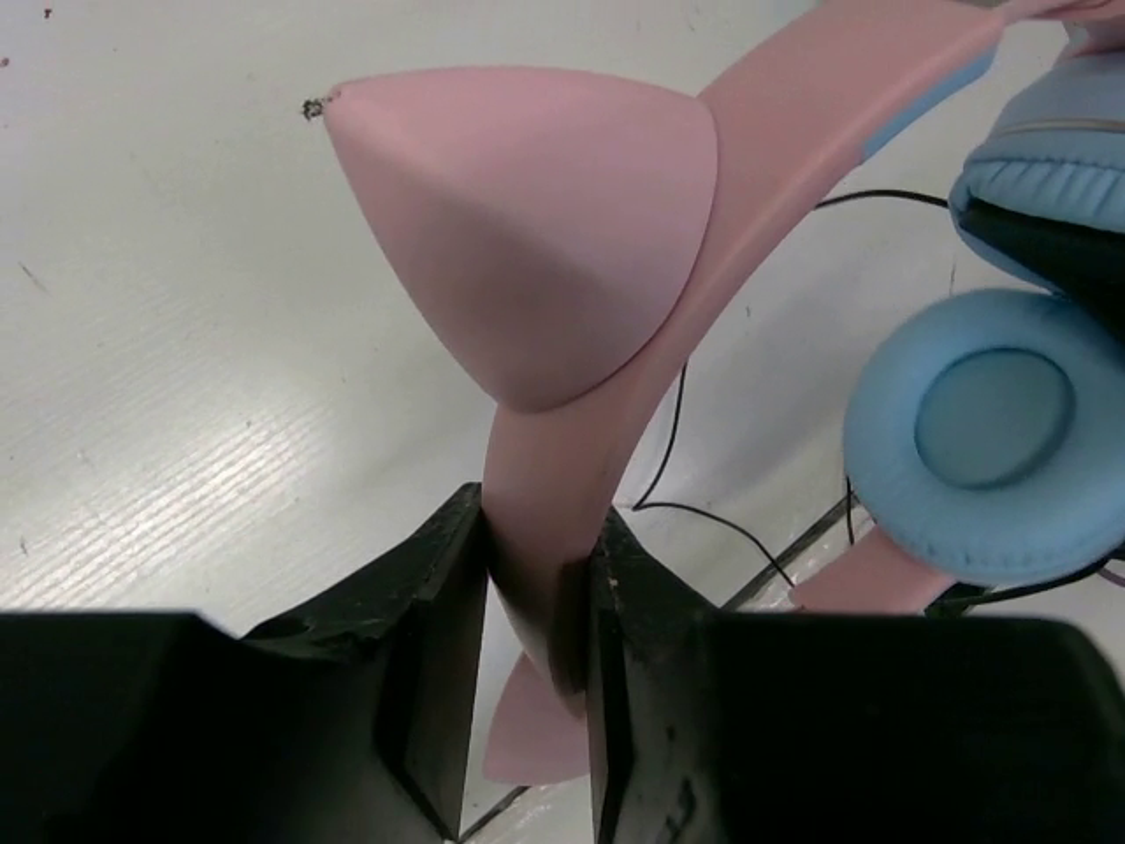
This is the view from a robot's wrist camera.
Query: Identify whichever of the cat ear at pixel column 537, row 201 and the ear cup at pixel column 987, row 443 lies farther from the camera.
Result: The ear cup
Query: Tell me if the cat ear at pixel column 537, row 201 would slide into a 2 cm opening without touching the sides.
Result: No
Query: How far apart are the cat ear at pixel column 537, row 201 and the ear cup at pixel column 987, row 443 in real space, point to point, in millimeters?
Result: 154 mm
